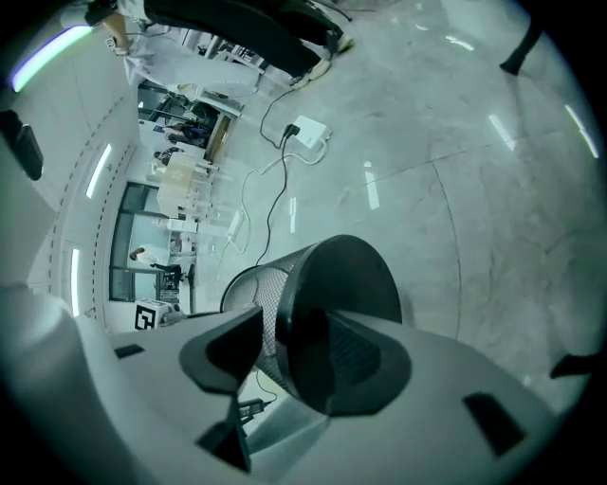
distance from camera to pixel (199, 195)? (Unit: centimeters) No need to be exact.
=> 241 centimeters
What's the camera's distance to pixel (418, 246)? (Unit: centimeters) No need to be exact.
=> 22 centimeters
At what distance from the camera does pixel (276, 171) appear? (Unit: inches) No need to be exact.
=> 24 inches
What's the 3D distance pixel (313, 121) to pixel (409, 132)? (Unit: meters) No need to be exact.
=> 0.32 meters
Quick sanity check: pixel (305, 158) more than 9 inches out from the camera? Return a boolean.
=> True
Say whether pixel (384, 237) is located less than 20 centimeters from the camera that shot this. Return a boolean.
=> False
